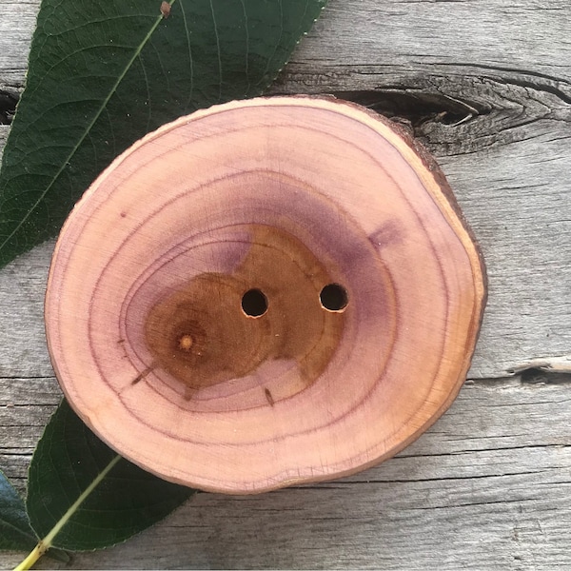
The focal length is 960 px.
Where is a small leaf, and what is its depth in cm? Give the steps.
Pixel: (91, 490)
Endpoints: (32, 462), (158, 521)
Size in the image = sqrt((158 - 32)**2 + (521 - 462)**2) = 139 px
True size ~ 1.6 cm
Depth = focal length * true size / size in the image = 960 * 1.6 / 139 = 11.1 cm
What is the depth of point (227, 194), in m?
0.095
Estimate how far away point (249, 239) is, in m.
0.096
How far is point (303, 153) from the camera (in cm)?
9.5
